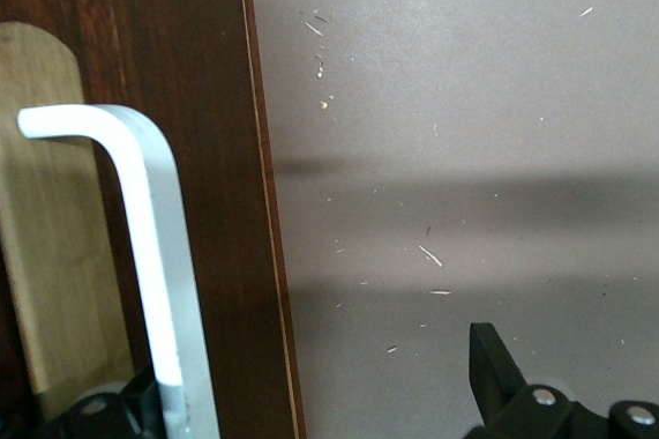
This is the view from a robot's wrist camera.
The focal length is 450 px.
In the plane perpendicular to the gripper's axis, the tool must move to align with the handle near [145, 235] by 2 inches left and 2 inches up.
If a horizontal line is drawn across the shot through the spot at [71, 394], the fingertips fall above it.
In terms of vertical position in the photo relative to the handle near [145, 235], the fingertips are further down.
